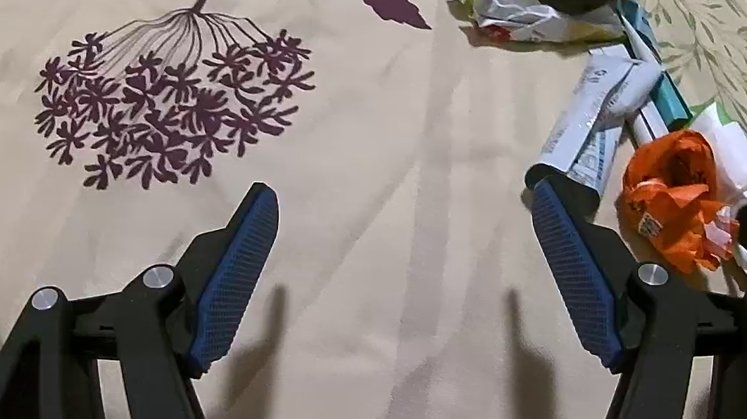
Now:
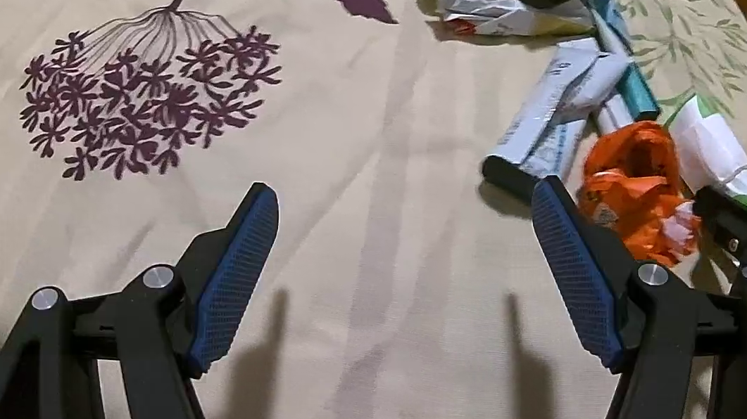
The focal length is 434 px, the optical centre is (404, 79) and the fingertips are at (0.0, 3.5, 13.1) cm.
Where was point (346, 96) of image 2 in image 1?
[383, 103]
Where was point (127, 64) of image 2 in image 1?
[150, 67]
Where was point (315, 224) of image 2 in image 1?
[359, 235]
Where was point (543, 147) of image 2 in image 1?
[585, 154]
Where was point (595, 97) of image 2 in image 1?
[632, 105]
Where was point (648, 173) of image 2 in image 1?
[688, 181]
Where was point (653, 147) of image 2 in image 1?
[692, 156]
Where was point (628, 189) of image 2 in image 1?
[674, 198]
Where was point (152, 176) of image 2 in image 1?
[182, 186]
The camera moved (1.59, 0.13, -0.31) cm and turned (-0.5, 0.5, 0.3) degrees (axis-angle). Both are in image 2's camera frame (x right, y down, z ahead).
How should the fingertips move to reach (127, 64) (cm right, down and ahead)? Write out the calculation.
In image 1: (150, 67)
Lens distortion: too large to triangulate
Depth ≈ 20.1 cm
Right of the camera ≈ -15.1 cm
Down from the camera ≈ -0.8 cm
From the fingertips = (right, down, depth) − fingertips = (-15.1, -0.8, 20.1) − (0.0, 3.5, 13.1) = (-15.1, -4.3, 7.0) cm
Is that point where the fingertips would close? no
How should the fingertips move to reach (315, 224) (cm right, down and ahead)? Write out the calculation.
In image 1: (359, 235)
Lens distortion: too large to triangulate
Depth ≈ 15.0 cm
Right of the camera ≈ -3.3 cm
Down from the camera ≈ 5.3 cm
From the fingertips = (right, down, depth) − fingertips = (-3.3, 5.3, 15.0) − (0.0, 3.5, 13.1) = (-3.3, 1.8, 1.9) cm
Is that point where the fingertips would close? no
